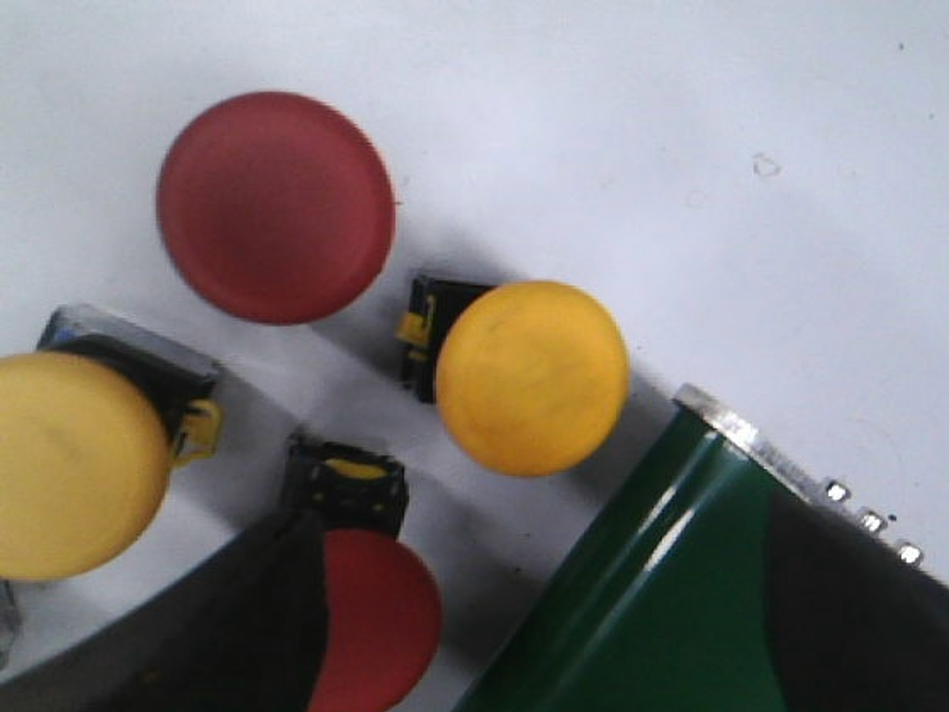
1. If the yellow button at column 85, row 449 slides right in the image, does the sideways gap between it and the red button at column 277, row 208 get smaller?
yes
2. Pushing it toward the image centre, which direction does the red button at column 277, row 208 go: left or right?
right
3. With a gradient filter shading the lower part of the frame, which of the yellow button at column 85, row 449 or the red button at column 277, row 208 receives heavier shading?
the yellow button
4. With x increasing rightward, is the step dx from the image centre to the yellow button at column 85, row 449 positive?
no
